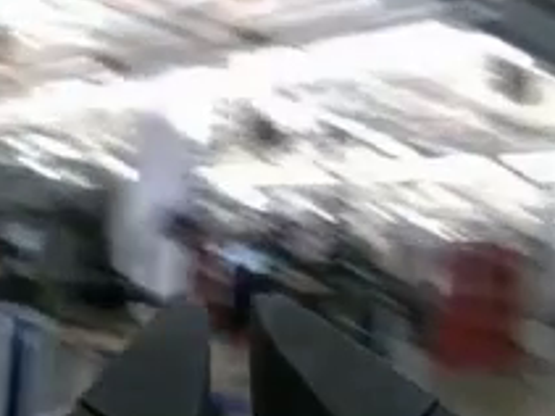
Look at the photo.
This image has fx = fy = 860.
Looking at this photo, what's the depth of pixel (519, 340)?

519.3 cm

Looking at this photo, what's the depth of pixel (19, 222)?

430.9 cm

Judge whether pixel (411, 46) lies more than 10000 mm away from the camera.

nope

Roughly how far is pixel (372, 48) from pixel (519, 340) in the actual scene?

189.4 cm

